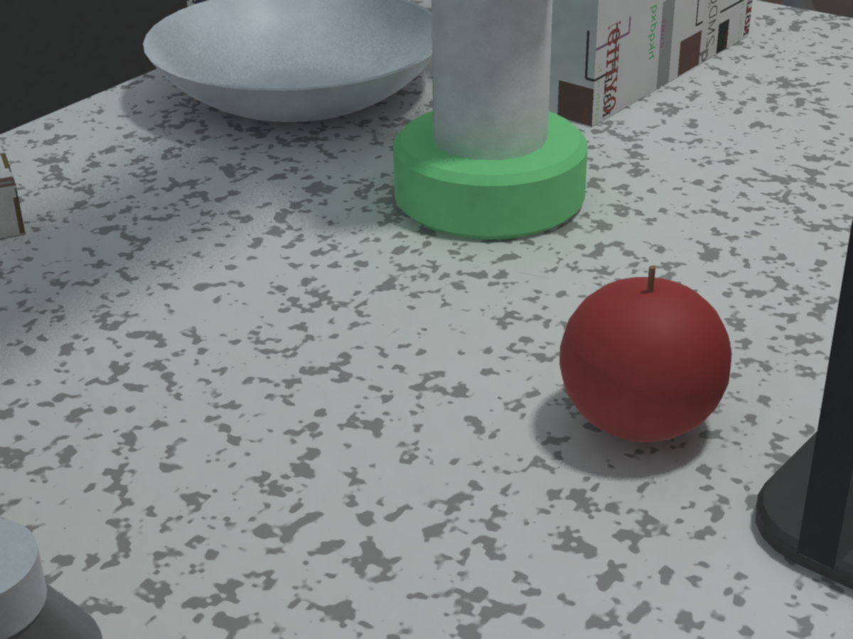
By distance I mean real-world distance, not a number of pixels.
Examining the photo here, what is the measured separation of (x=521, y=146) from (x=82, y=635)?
1.307 feet

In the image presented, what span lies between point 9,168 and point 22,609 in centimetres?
41.7

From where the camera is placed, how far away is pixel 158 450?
0.527 metres

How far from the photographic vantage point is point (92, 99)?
835 millimetres

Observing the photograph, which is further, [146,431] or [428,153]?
[428,153]

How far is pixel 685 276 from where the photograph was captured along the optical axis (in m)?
0.637

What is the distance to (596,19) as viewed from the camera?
754 millimetres

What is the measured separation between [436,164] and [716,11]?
0.294 m

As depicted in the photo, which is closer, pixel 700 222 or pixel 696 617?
pixel 696 617

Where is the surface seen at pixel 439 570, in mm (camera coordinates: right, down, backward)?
(4, 86, -466)

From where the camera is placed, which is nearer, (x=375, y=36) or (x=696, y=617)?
(x=696, y=617)

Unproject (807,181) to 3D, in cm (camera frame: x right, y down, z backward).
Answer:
(20.2, -7.3, -72.2)

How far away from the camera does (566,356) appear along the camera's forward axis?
51.4 cm

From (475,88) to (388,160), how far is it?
11.5cm

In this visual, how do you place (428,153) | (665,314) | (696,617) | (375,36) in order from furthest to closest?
(375,36)
(428,153)
(665,314)
(696,617)

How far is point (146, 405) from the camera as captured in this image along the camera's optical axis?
1.816 feet

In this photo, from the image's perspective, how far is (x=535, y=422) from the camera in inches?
21.25

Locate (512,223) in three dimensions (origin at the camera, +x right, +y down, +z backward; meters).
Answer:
(0.042, -0.047, -0.663)

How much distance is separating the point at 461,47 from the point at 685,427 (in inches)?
9.08

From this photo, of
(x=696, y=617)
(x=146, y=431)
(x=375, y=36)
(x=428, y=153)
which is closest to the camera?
(x=696, y=617)

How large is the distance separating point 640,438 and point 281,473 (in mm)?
135

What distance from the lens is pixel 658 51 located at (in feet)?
2.693

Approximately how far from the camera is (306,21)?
888mm
